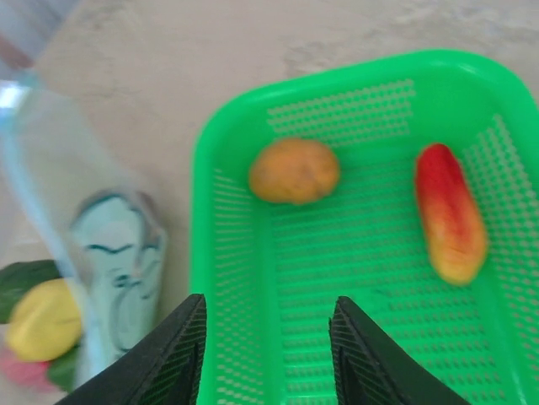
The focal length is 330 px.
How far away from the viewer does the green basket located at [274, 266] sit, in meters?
Roughly 0.332 m.
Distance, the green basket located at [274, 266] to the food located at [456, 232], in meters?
Roughly 0.165 m.
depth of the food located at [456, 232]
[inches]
Roughly 10.4 in.
